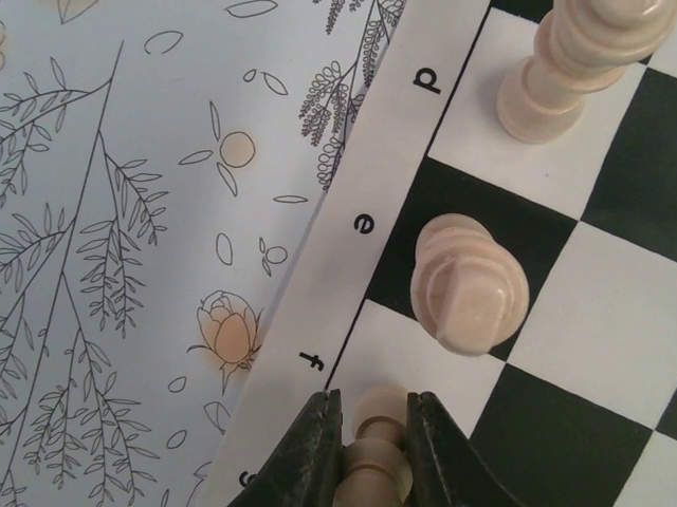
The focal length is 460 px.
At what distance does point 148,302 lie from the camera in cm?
12.5

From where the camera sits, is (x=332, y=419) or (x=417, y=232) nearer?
(x=332, y=419)

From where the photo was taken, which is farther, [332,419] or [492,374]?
[492,374]

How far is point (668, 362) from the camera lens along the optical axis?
10.0cm

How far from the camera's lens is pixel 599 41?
0.058 metres

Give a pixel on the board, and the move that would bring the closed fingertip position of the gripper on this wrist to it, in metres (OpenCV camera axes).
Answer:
(634,327), offset (0.060, -0.017, 0.005)

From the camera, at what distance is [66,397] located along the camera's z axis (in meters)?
0.133

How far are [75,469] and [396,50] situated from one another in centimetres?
14.3

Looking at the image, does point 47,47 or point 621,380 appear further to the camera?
point 47,47

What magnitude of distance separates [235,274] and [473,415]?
69 mm

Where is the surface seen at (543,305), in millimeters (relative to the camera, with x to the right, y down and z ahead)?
(48, 12, 104)

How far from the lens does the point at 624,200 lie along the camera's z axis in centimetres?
9.9

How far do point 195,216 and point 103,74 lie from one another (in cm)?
4.5

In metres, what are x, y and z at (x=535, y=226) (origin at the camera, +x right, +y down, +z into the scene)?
(0.045, -0.006, 0.103)

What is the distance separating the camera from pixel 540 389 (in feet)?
0.347

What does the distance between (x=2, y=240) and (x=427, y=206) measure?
0.118 meters

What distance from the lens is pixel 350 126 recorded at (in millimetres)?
111

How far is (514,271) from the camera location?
0.198ft
